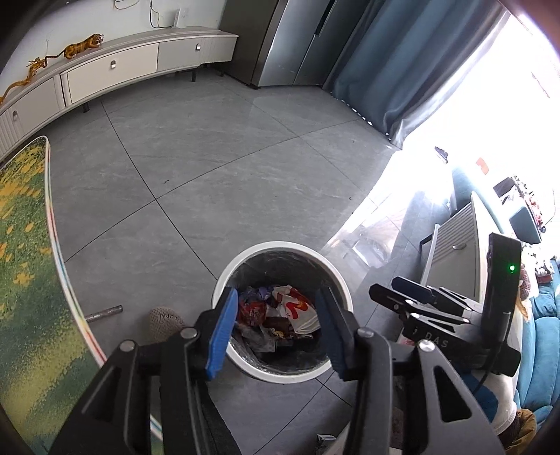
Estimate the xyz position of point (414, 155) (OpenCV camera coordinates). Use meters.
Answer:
(1.302, -0.759, 1.626)

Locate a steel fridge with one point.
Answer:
(291, 42)

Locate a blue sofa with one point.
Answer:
(539,350)

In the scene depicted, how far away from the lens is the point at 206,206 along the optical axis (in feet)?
2.271

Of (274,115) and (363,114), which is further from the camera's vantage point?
(363,114)

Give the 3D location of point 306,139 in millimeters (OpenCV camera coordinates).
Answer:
(158, -528, 1089)

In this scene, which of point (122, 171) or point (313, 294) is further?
point (122, 171)

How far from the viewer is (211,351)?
7.0 cm

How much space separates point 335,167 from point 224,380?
1.027m

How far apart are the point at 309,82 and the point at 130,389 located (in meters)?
2.062

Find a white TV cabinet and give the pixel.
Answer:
(112, 74)

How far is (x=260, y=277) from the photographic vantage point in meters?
0.466

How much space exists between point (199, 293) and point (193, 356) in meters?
0.525

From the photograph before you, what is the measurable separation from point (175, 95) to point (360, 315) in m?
1.485

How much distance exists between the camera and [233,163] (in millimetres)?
830

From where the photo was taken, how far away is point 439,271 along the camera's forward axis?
2.049 ft

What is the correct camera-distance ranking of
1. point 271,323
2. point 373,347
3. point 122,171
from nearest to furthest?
point 373,347
point 271,323
point 122,171

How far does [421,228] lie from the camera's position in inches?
41.95

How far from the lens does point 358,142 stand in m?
1.295

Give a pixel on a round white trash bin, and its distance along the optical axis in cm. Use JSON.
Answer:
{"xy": [224, 280], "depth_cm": 32.4}

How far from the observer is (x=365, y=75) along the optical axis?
1.325m
